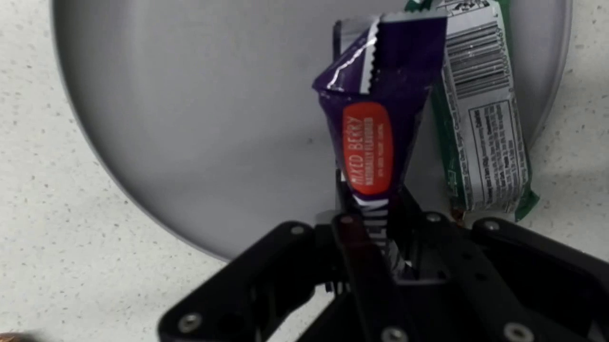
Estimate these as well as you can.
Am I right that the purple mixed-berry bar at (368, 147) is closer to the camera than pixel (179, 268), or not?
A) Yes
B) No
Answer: A) Yes
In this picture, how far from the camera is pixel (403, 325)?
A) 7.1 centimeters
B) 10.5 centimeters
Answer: A) 7.1 centimeters
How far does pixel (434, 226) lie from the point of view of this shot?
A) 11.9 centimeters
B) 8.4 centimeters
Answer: A) 11.9 centimeters
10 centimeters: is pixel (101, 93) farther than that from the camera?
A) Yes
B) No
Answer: A) Yes
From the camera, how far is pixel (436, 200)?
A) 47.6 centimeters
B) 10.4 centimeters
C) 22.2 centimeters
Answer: C) 22.2 centimeters
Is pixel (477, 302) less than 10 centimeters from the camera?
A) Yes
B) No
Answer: A) Yes
